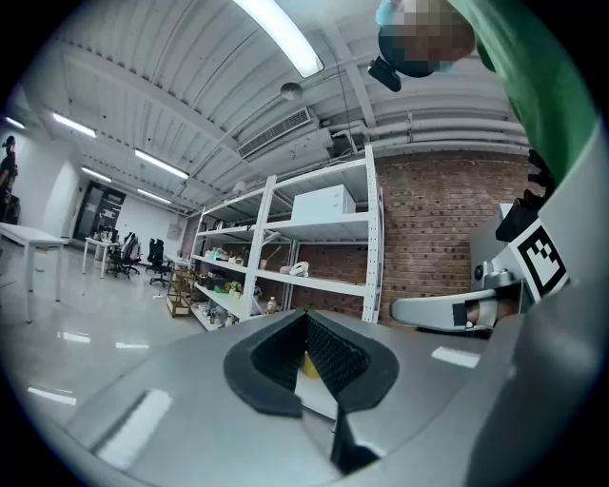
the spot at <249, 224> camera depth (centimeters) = 251.1
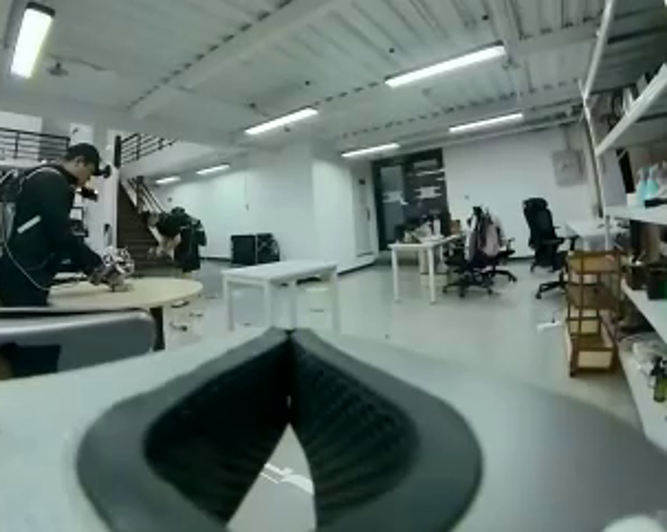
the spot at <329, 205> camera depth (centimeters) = 540.8
